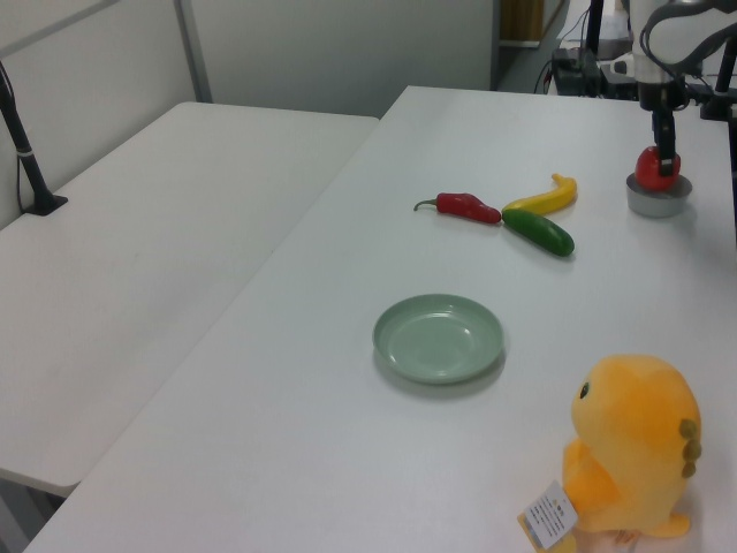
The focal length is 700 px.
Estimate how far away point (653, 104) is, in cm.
121.0
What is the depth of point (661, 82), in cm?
118.7
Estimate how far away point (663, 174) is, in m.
1.272
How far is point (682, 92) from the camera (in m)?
1.197
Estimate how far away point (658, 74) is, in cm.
116.9
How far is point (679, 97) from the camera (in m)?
1.198
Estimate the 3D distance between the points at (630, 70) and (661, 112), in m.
0.089
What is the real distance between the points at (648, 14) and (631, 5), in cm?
3.7
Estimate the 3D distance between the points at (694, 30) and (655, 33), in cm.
5.6
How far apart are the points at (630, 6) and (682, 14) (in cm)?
15.6
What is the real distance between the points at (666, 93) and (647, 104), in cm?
3.5
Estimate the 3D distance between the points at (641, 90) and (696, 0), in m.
0.206
